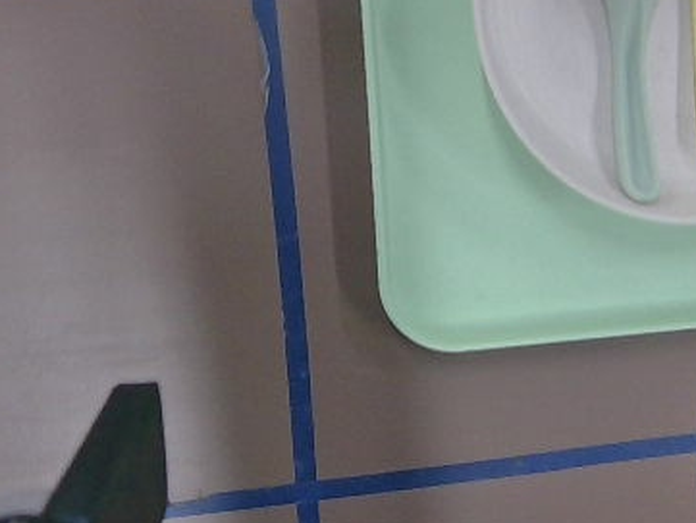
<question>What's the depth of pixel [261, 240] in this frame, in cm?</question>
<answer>Along the camera's viewing axis, pixel [261, 240] is 38.9 centimeters out.</answer>
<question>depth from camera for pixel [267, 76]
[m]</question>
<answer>The range from the camera to pixel [267, 76] is 0.372 meters.</answer>
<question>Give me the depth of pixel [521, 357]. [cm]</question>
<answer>The z-distance from the camera to pixel [521, 357] is 41.7 centimeters.</answer>
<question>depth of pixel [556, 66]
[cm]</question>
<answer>Pixel [556, 66] is at a depth of 38.3 centimeters.</answer>
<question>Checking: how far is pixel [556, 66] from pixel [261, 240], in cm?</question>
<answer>The Euclidean distance from pixel [556, 66] to pixel [261, 240] measures 14.8 centimeters.</answer>
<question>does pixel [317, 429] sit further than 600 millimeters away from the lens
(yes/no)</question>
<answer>No</answer>
